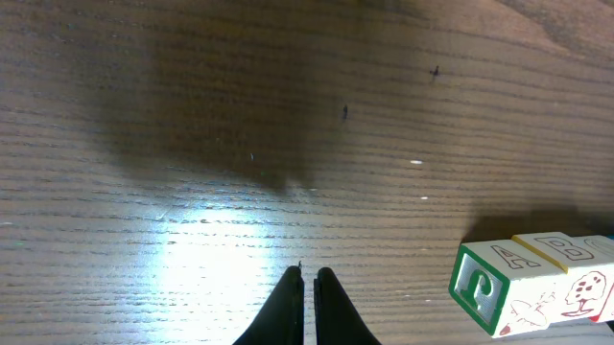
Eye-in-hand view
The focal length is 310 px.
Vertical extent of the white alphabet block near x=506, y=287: 0.031 m.
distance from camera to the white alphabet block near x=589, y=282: 0.136 m.
